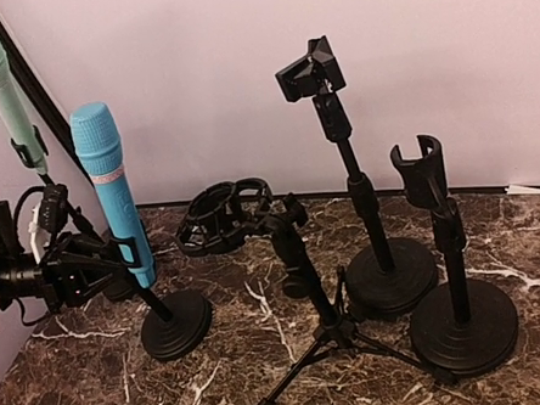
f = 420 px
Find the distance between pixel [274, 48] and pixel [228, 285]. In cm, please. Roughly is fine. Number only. 33
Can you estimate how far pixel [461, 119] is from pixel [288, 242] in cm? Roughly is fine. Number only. 32
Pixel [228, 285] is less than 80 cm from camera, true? yes
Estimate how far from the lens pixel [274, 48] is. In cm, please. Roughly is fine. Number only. 53
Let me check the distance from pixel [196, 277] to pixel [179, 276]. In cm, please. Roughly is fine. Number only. 4
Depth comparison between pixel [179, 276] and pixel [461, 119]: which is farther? pixel [179, 276]
